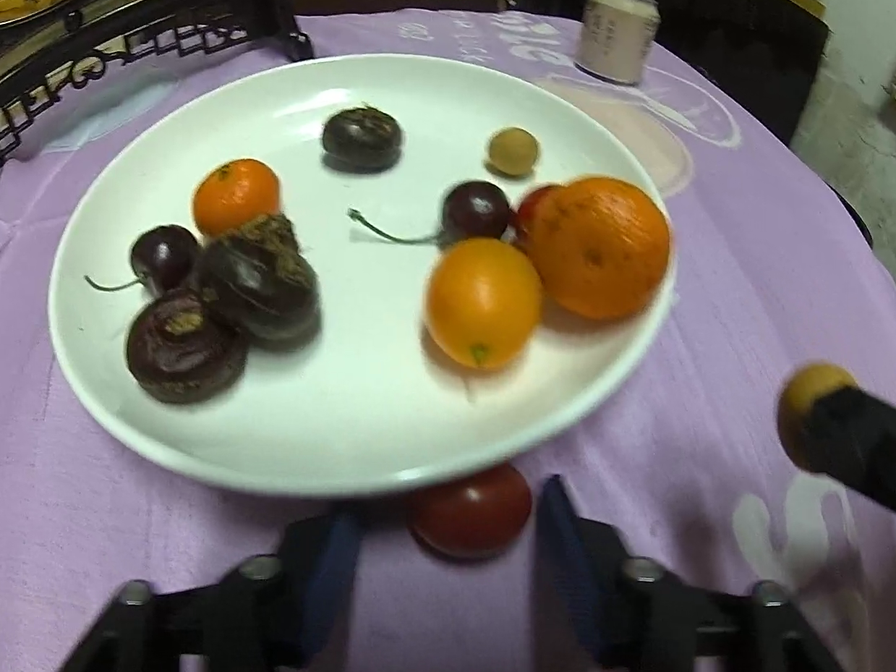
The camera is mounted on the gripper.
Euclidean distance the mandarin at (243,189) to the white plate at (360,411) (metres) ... 0.096
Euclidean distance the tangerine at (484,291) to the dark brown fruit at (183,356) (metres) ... 0.089
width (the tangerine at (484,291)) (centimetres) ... 3.3
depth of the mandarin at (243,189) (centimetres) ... 14.5
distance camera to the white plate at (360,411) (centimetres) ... 13.2
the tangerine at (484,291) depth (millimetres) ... 120
